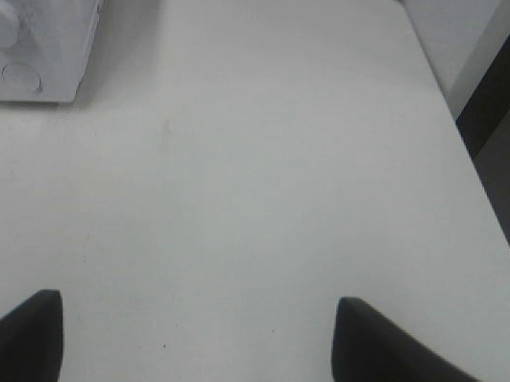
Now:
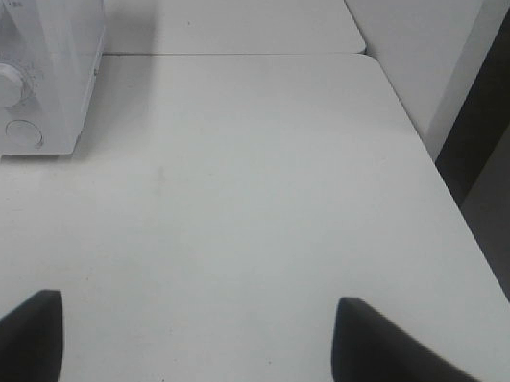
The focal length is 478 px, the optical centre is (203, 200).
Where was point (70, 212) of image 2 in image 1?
[71, 164]
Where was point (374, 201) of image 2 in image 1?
[391, 162]
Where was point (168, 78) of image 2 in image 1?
[177, 18]
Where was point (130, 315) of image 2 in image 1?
[133, 275]
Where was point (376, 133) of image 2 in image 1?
[398, 88]
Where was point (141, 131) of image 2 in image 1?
[147, 78]
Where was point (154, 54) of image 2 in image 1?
out of view
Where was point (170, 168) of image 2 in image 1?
[177, 119]
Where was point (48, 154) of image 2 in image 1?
[47, 101]
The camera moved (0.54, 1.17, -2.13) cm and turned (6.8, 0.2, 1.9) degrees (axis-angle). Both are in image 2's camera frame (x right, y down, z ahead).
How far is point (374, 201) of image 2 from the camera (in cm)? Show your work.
In image 1: (391, 162)
Lens distortion: small
With the camera's turn undone = (391, 162) rotated by (-6.8, -0.2, -1.9) degrees = (388, 213)
Disparity in x = 388 - 374 = 14 px
Pixels from centre = 388 - 203 = 185 px
Depth = (focal length * move right - pixels from centre * move ahead) / disparity = (478 * 0.54 - 185 * (-2.13)) / 14 = (258.12 - (-394.05)) / 14 = 652.17 / 14 = 46.6 cm
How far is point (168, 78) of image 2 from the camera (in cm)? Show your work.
In image 1: (177, 18)
Lens distortion: small
With the camera's turn undone = (177, 18) rotated by (-6.8, -0.2, -1.9) degrees = (171, 81)
Disparity in x = 171 - 168 = 3 px, too small to triangulate
Depth by eye ≈ 60.6 cm
